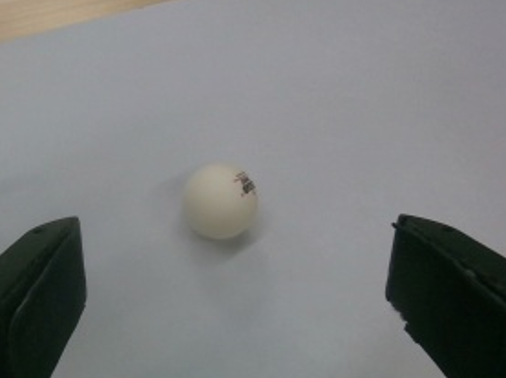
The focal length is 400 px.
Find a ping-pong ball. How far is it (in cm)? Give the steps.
Position in the image: (220, 190)
Edge pixels: (183, 201), (256, 201)
Span in the image = 256 − 183 = 73 px
Physical span ≈ 3.6 cm
Distance from the camera = focal length × physical span / span in the image = 400 × 3.6 / 73 = 19.7 cm
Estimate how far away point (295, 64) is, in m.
0.31
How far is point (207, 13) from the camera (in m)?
0.34
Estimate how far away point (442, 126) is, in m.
0.29
